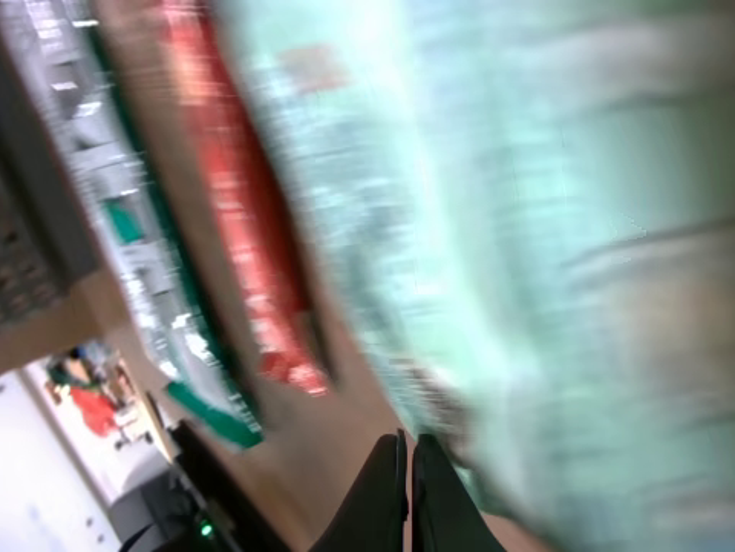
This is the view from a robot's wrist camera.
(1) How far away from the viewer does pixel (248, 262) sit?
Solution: 15.5 centimetres from the camera.
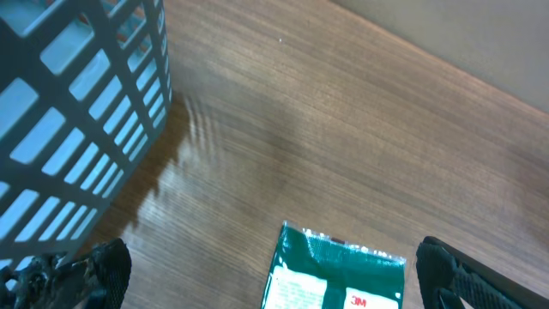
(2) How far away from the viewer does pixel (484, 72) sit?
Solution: 40.2 centimetres from the camera.
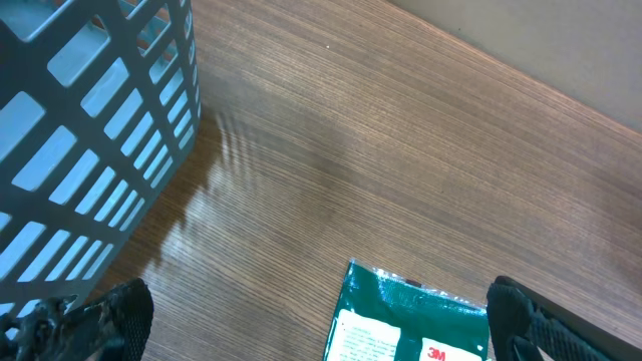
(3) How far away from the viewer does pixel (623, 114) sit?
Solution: 40.3 centimetres from the camera.
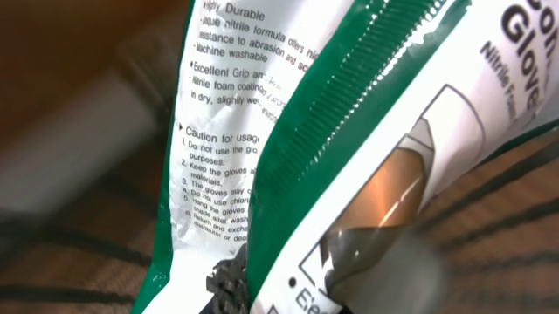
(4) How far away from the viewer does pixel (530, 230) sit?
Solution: 38.9 centimetres from the camera.
